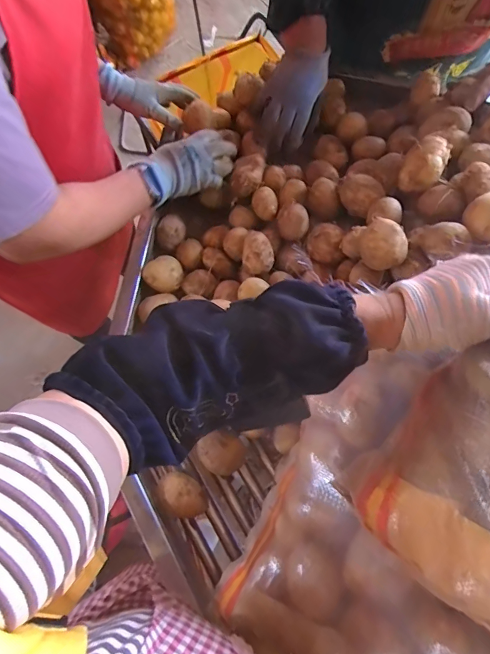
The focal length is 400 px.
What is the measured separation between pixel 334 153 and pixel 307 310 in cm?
55.3

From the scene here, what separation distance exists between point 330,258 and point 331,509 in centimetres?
35.6

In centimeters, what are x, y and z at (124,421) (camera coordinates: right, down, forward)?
(-7.8, 6.1, 26.2)

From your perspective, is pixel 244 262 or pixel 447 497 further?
pixel 244 262

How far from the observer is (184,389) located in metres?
0.282

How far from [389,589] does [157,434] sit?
25.2 centimetres

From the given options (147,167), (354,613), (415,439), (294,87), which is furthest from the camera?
(294,87)

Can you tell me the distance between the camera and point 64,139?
0.459 meters

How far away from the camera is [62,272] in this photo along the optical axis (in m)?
0.834

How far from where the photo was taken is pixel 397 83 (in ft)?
2.618

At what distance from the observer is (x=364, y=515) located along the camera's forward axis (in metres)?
0.323

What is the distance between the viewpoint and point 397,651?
34.8cm

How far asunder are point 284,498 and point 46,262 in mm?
624

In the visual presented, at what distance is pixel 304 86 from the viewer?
672 millimetres

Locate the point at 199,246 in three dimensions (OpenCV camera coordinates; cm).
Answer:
(-7.6, -13.3, 66.2)

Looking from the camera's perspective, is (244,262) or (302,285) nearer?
(302,285)

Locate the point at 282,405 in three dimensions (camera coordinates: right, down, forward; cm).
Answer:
(3.2, 6.6, 33.9)

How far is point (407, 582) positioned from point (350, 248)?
39.3 centimetres

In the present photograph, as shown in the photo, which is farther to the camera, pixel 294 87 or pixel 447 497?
pixel 294 87

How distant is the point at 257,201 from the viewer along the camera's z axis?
2.109 ft

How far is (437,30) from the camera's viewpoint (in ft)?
2.216

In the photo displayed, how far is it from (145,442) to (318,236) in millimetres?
433

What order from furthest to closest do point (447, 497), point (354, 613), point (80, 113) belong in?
1. point (80, 113)
2. point (354, 613)
3. point (447, 497)
